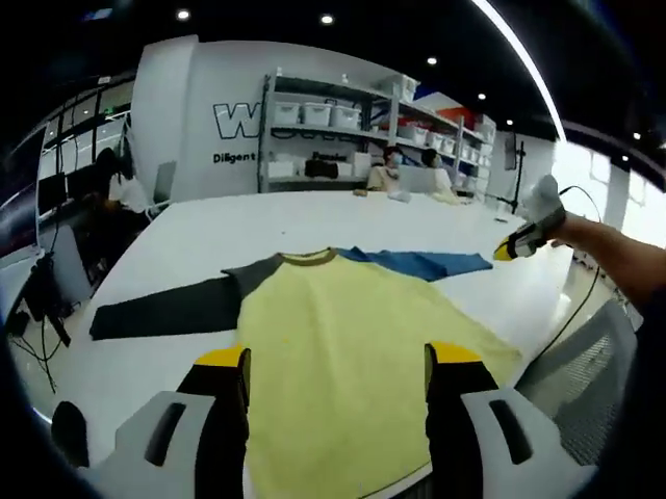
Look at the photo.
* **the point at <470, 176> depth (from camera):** 12.3ft
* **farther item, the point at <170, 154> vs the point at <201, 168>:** The point at <201, 168>
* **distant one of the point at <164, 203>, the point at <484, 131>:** The point at <484, 131>
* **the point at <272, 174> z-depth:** 6.6ft
